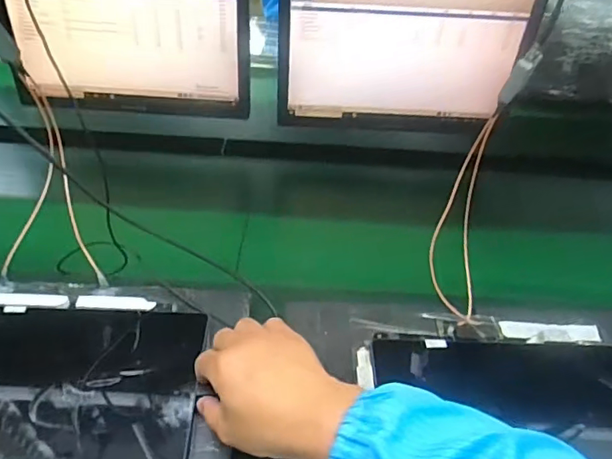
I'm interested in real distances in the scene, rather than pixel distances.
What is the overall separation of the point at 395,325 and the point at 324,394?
0.20 metres

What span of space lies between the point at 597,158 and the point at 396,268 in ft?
2.39

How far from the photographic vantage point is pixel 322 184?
929 millimetres

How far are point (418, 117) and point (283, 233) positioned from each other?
312mm

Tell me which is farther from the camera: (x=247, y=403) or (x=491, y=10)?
(x=491, y=10)

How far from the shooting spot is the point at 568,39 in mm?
1020

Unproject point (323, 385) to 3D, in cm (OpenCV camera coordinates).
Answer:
(1.3, 11.3, 37.8)

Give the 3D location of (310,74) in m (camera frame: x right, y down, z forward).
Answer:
(0.007, -0.242, 0.785)

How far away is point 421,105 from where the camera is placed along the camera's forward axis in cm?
82.0

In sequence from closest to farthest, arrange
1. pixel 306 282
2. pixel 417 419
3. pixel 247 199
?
pixel 417 419 < pixel 306 282 < pixel 247 199

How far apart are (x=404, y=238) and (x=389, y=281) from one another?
0.07 metres

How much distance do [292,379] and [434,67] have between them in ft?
1.90

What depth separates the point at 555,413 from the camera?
1.642 ft

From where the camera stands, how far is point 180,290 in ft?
1.79

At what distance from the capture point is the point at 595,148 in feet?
3.84

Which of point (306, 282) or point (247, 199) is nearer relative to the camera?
point (306, 282)

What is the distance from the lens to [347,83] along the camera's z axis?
0.80m

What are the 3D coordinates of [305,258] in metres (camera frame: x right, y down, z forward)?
(-0.001, 0.040, 0.728)

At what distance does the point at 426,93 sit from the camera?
0.81 meters

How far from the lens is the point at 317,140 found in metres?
0.87

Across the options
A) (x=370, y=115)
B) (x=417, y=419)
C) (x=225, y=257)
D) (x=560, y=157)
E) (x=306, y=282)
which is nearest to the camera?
(x=417, y=419)

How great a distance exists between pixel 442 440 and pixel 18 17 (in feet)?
2.60

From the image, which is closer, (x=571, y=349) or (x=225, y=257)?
(x=571, y=349)
